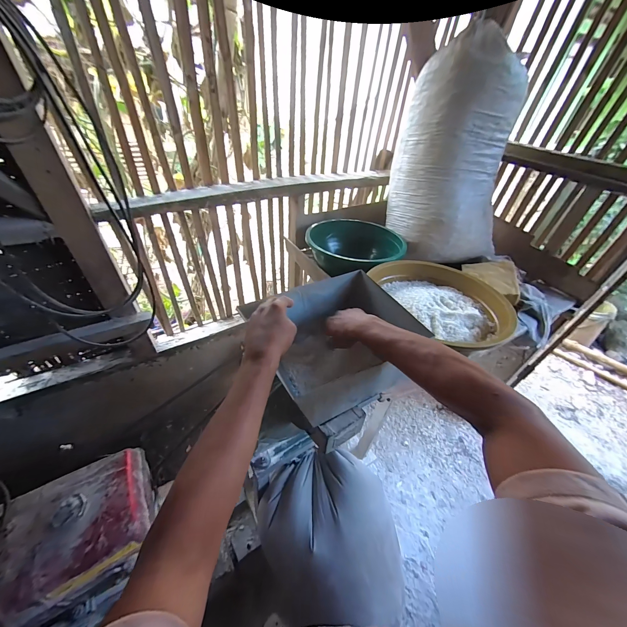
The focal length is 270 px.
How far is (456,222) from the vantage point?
3.269 feet

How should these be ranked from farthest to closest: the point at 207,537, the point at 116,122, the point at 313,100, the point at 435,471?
the point at 435,471
the point at 313,100
the point at 116,122
the point at 207,537

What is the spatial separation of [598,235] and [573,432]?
111.1cm

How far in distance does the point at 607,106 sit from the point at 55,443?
2.44 meters

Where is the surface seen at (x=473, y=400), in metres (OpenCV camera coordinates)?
(0.177, 0.096, 0.302)

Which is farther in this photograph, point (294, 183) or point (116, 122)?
point (294, 183)

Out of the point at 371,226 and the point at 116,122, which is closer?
the point at 116,122

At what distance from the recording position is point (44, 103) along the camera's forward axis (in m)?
0.59

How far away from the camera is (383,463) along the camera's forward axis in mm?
1355

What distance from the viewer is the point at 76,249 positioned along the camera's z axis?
2.614 feet

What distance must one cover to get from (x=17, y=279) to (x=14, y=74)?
525mm

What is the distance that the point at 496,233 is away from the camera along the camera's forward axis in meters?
1.27

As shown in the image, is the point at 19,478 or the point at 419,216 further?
the point at 19,478

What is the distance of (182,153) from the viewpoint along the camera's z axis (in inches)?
33.77

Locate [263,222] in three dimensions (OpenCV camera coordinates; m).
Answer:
(-0.214, -0.390, 1.169)

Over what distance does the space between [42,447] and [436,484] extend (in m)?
1.77

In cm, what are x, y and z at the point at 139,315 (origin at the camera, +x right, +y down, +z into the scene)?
(-65.1, 0.8, 101.8)

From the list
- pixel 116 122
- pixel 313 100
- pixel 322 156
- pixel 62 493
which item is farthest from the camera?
pixel 322 156

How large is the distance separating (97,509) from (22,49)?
957mm

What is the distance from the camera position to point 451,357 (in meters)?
0.34

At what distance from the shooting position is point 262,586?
0.99 metres

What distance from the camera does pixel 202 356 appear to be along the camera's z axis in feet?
4.39

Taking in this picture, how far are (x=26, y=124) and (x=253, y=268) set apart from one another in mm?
778
